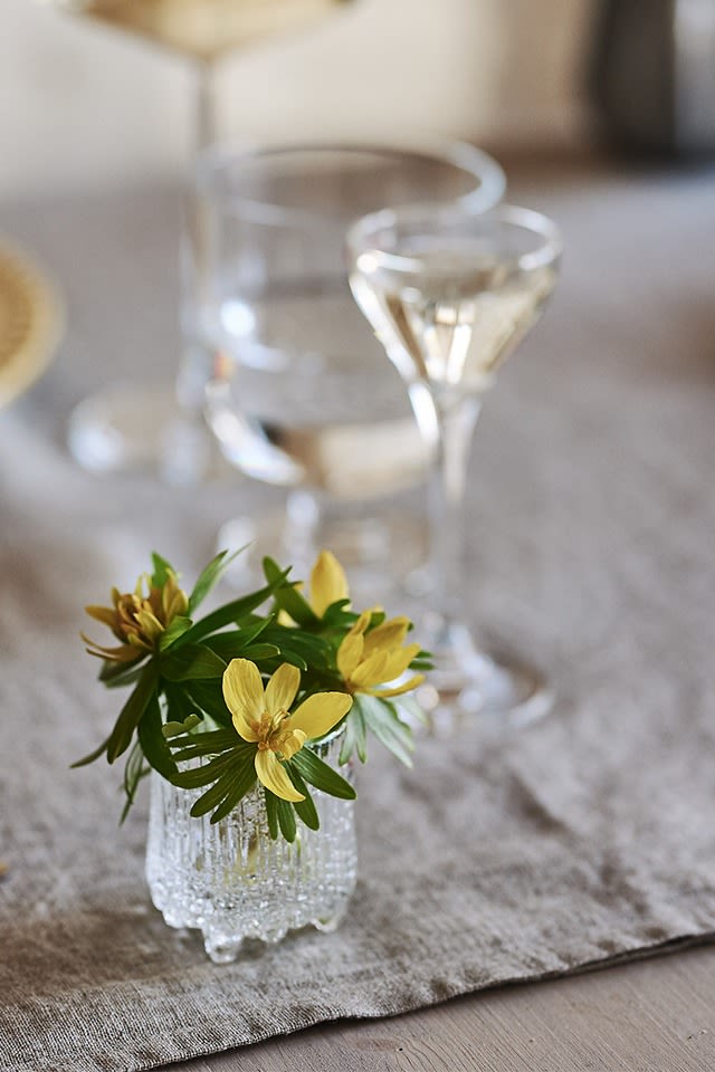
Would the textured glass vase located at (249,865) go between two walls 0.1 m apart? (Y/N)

Y

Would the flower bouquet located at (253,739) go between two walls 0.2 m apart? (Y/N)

Y

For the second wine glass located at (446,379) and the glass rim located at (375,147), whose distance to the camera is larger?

the glass rim

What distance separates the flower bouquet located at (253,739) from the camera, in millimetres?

521 mm

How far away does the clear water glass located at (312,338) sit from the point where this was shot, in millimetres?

750 mm

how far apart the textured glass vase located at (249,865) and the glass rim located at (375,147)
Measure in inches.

11.3 in

